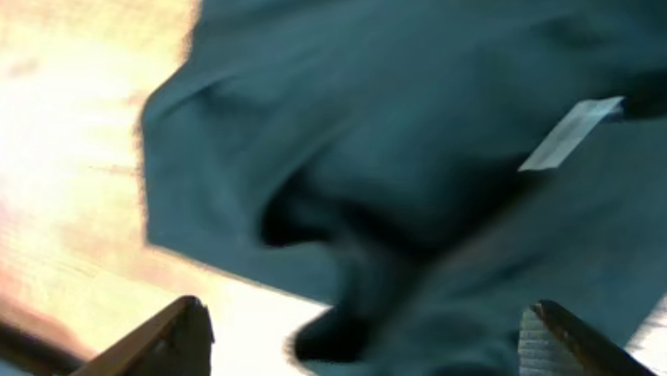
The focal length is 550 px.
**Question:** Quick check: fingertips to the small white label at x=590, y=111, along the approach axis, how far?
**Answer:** 11.3 centimetres.

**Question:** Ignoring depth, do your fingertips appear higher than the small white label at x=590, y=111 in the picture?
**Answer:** No.

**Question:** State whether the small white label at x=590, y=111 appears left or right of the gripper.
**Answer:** Right.

